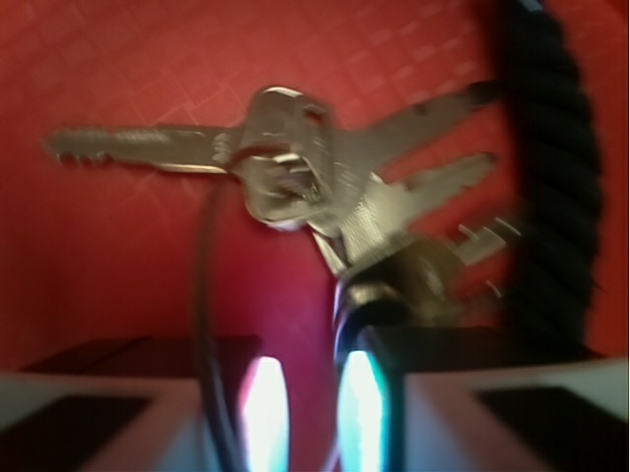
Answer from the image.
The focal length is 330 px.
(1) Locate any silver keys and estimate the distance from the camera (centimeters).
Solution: [315, 186], 6.7cm
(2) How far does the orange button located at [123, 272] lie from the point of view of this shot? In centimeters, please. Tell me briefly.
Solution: I can't find the orange button in this picture.
